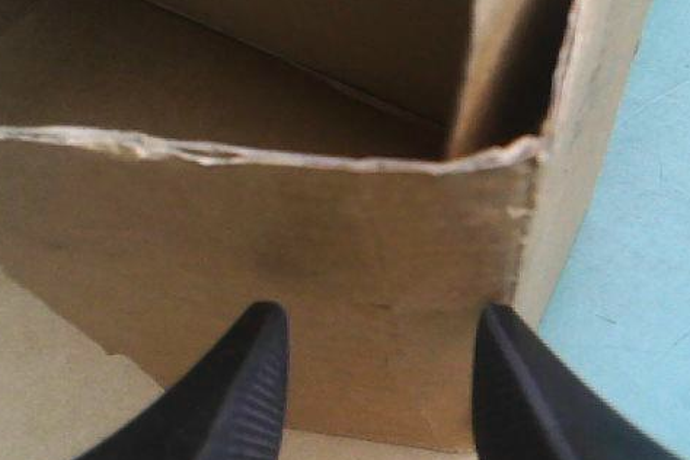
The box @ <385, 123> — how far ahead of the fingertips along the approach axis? approximately 176 millimeters
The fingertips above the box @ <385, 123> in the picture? no
